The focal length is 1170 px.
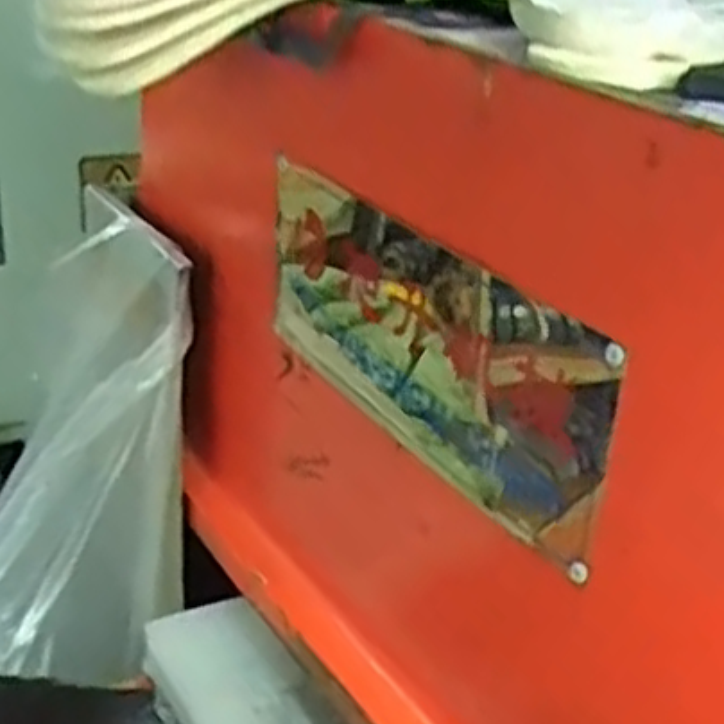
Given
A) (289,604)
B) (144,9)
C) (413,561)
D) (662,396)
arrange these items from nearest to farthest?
(662,396) < (144,9) < (413,561) < (289,604)

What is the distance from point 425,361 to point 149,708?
31.6 centimetres

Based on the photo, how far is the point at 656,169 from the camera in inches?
15.20

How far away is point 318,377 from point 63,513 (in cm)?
18.8

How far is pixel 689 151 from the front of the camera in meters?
0.366

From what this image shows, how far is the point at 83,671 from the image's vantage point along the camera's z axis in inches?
29.23

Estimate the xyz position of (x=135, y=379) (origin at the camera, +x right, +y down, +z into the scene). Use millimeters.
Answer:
(-132, 10, 696)

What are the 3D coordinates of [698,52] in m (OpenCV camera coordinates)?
(0.131, -0.121, 0.455)

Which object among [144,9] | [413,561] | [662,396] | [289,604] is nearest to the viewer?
[662,396]

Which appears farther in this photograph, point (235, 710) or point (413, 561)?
point (235, 710)

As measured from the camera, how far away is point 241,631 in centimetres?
71.8

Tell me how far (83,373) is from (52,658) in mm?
176

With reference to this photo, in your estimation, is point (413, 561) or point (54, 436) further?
point (54, 436)

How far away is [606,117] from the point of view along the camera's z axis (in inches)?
15.79

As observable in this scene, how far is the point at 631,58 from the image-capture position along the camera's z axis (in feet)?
1.430

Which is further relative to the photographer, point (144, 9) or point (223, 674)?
point (223, 674)

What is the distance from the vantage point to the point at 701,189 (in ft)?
1.203

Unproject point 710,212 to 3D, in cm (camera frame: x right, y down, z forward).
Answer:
(11.0, -4.7, 36.5)

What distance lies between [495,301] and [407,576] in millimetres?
182

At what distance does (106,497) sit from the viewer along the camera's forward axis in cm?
71.7

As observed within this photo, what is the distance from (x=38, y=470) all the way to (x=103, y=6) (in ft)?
1.105

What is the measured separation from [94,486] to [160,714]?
0.140 m

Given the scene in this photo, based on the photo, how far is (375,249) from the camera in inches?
21.47
